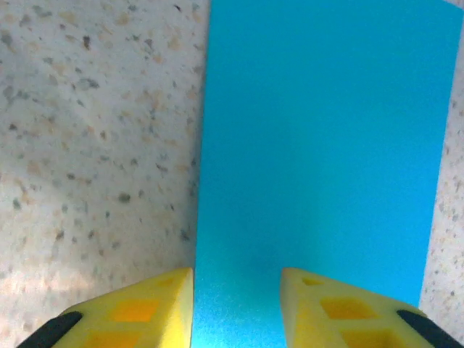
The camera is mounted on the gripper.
gripper pushed 3 inches where it points... still short of the paper seen at column 319, row 145? True or false?
=> false
Before grasping the paper seen at column 319, row 145, what lateral and vertical alignment move is needed? Use a full sentence.
=> For a straight-on approach to the paper seen at column 319, row 145, shift the end effector 1.2 inches right and 1.4 inches up.
